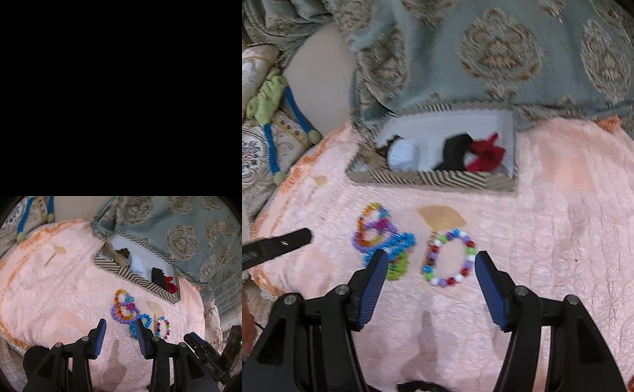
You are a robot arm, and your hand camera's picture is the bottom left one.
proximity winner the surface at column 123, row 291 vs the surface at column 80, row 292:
the surface at column 80, row 292
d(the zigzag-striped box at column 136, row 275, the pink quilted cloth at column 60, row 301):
20.8 cm
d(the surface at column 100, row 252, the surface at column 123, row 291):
14.4 cm
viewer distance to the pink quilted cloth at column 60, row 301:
16.7 cm
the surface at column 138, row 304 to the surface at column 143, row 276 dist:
11.9 cm
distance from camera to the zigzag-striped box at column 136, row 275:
26.1 cm
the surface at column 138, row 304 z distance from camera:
24.9 cm
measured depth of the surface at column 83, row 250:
27.3 cm
